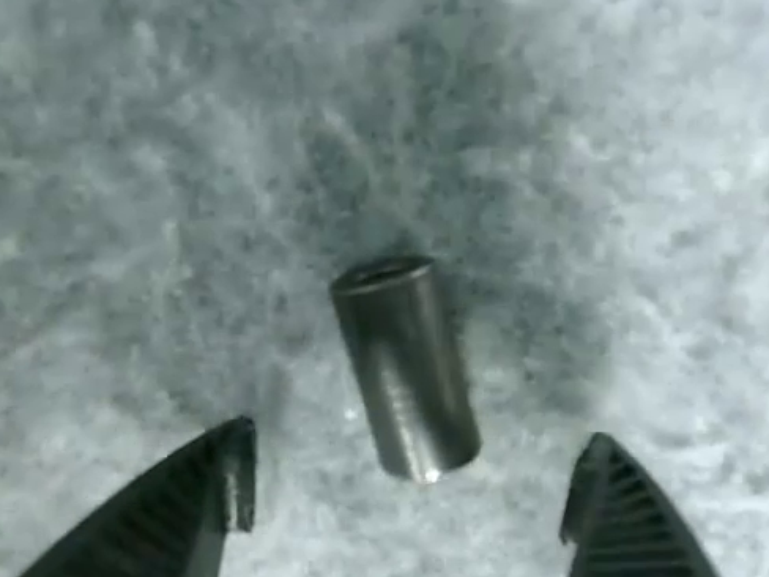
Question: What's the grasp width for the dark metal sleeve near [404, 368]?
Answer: I'd put it at 1.8 centimeters.

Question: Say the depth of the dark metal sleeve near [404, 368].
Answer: Roughly 11.2 centimeters.

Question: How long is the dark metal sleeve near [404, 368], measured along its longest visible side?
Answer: It comes to about 3.7 centimeters.

